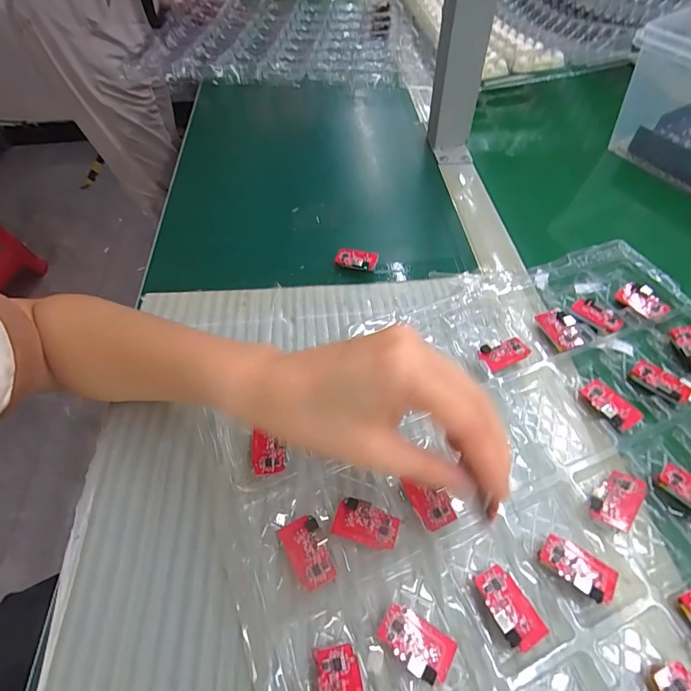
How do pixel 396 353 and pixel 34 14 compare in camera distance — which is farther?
pixel 34 14

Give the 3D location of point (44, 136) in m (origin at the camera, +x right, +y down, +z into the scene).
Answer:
(-1.418, -0.982, 1.942)

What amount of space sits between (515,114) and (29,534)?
54.41 inches

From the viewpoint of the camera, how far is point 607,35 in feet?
1.843

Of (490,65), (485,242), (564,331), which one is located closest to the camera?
(564,331)

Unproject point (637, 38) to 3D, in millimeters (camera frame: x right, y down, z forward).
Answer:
(287, -302, 405)

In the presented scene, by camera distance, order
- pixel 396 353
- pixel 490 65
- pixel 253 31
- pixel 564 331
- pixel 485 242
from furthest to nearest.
1. pixel 253 31
2. pixel 490 65
3. pixel 485 242
4. pixel 564 331
5. pixel 396 353

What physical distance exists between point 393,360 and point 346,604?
0.462ft

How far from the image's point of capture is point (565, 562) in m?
0.218

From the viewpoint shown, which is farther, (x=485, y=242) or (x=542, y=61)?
(x=542, y=61)

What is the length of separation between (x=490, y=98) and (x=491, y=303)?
48.6cm

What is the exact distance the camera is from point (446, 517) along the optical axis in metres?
0.231

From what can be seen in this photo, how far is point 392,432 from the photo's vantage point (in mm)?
173

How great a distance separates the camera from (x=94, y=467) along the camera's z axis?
262 millimetres

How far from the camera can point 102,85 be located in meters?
0.827

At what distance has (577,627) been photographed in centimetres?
19.4

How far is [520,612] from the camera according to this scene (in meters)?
0.205

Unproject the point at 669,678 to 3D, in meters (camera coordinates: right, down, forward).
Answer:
(0.149, 0.154, 0.190)

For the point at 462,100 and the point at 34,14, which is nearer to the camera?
the point at 462,100

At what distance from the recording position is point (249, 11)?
29.94 inches

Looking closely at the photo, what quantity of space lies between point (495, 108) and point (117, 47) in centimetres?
72.4

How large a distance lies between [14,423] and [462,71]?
1.309m

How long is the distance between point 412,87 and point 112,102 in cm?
66.1
